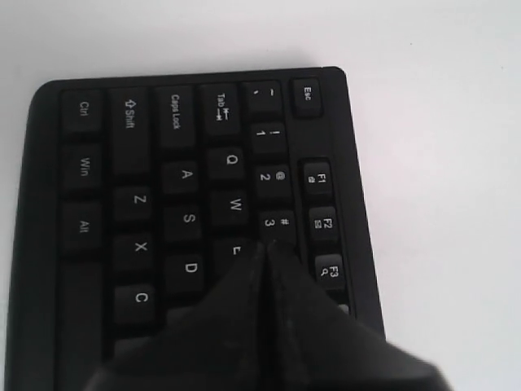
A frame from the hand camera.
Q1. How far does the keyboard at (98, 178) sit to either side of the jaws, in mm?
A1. 66 millimetres to the left to line up with the keyboard at (98, 178).

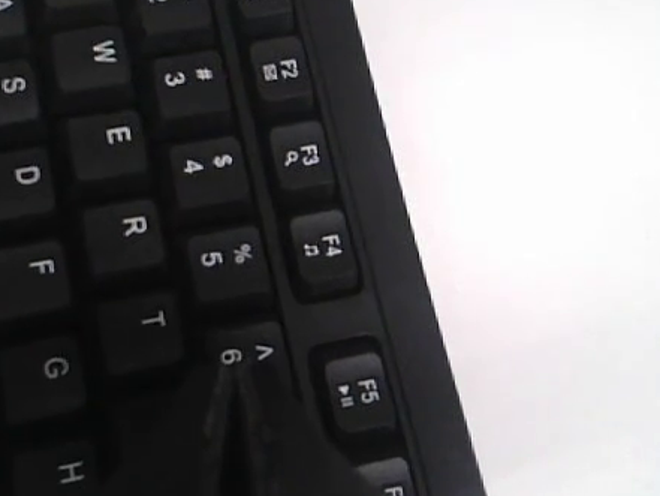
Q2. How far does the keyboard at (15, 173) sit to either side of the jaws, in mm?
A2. 42 millimetres to the left to line up with the keyboard at (15, 173).

